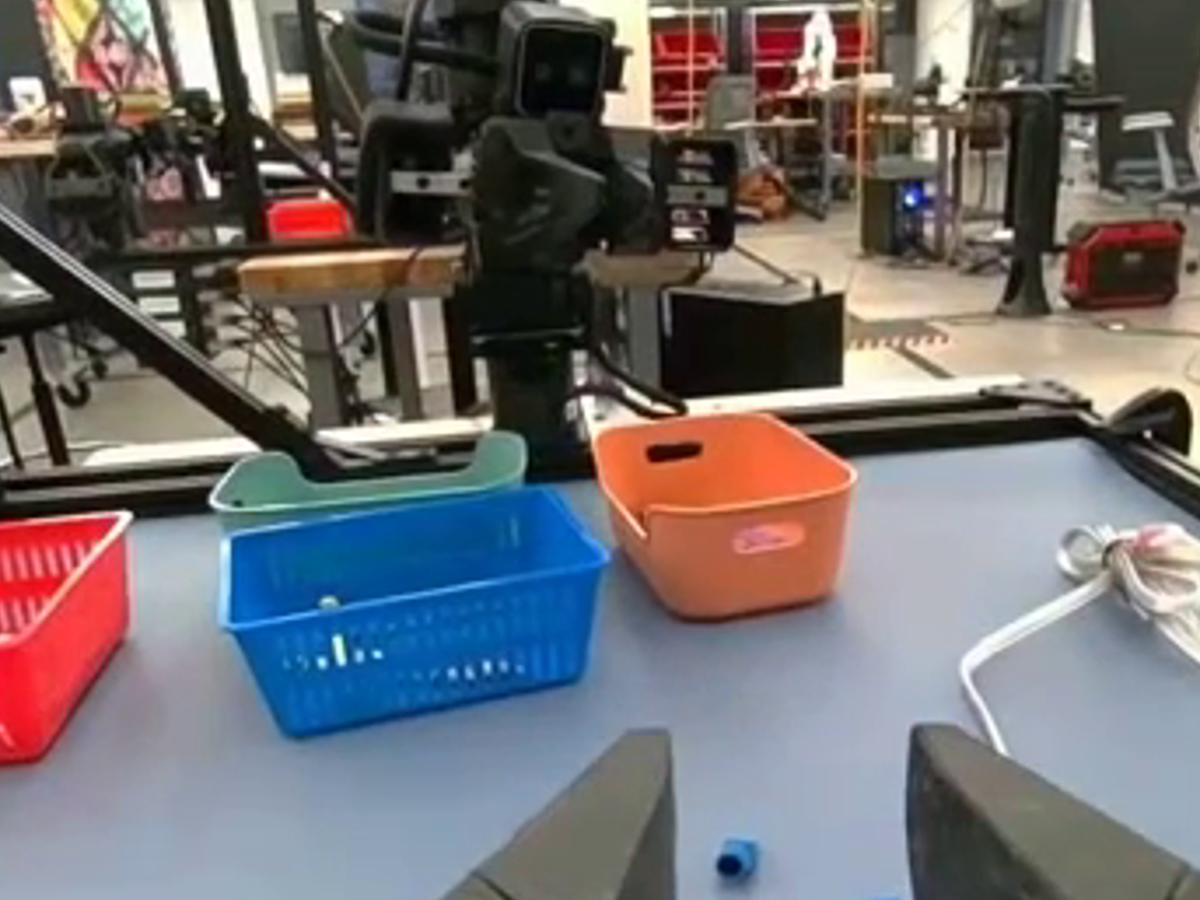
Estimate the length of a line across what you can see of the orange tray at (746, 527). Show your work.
Physical size ≈ 11.1 cm
Edges: (614, 524), (848, 507)
Apparent size = sqrt((848 - 614)^2 + (524 - 507)^2) = 235 px
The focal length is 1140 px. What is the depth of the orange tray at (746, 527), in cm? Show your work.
Depth = focal length * physical size / apparent size = 1140 * 11.1 / 235 = 53.8 cm
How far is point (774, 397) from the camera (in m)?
0.90
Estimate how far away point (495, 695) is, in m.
0.47
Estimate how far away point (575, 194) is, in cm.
50.1
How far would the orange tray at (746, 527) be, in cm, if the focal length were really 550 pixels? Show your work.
Depth = focal length * physical size / apparent size = 550 * 11.1 / 235 = 26.0 cm
